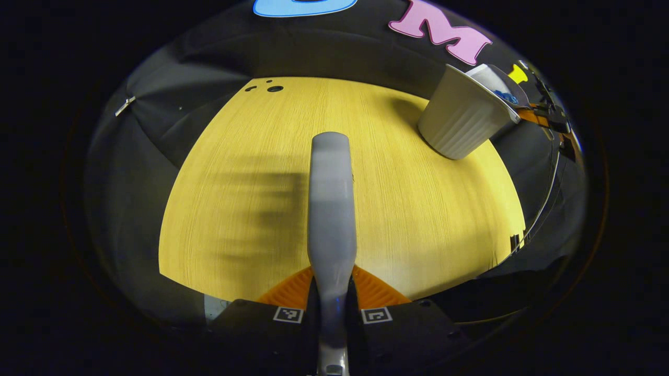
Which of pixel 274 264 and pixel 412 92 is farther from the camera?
pixel 412 92

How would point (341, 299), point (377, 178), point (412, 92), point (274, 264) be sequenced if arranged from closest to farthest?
point (341, 299)
point (274, 264)
point (377, 178)
point (412, 92)

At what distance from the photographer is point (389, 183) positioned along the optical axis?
28.9 cm

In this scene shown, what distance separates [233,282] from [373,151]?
1.174ft

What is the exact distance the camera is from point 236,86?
1.384 feet

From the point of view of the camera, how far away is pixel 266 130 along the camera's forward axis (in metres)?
0.311

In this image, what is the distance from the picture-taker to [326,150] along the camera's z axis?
0.444ft

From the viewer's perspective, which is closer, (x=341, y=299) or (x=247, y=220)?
(x=341, y=299)

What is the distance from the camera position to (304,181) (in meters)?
0.264

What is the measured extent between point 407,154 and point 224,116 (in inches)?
18.28

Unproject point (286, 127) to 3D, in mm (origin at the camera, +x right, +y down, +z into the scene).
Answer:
(-100, -154, 322)

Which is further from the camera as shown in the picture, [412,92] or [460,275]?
[412,92]

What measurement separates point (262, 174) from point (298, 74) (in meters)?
0.483

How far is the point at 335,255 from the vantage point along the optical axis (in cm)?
10.2

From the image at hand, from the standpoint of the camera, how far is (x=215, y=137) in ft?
0.943

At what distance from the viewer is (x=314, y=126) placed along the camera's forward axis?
33.3 cm

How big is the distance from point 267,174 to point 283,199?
0.061 metres

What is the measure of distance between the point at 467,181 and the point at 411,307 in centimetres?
41.6

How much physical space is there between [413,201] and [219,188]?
0.342 metres

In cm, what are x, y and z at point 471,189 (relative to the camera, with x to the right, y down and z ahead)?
(35.0, -0.3, 32.1)

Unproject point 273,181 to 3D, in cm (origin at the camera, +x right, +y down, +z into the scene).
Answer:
(-9.7, -1.7, 25.8)

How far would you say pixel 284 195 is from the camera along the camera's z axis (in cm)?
24.8

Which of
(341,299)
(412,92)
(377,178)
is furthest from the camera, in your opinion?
(412,92)
